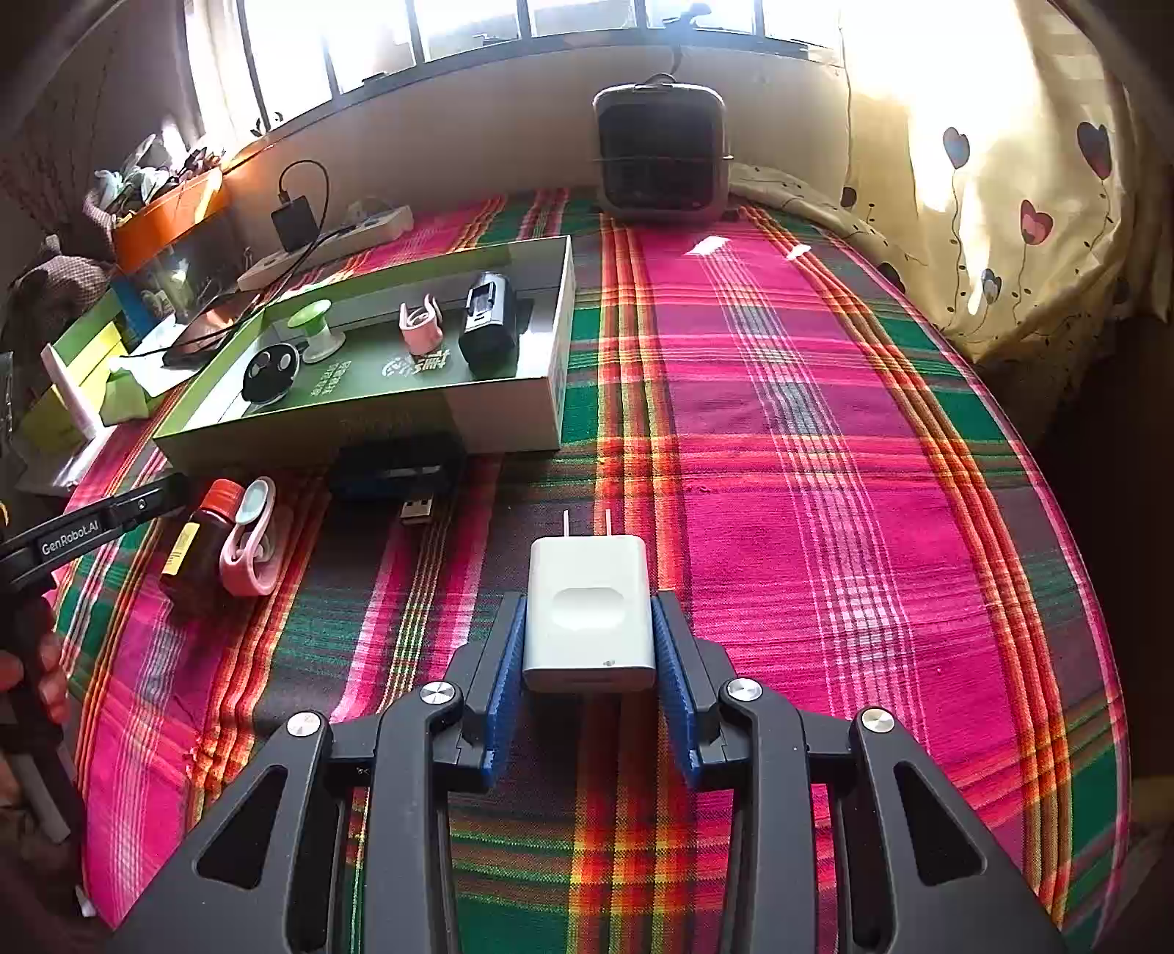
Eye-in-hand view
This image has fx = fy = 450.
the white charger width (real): 32 mm
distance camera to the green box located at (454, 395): 155 mm
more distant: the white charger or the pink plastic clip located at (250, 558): The pink plastic clip
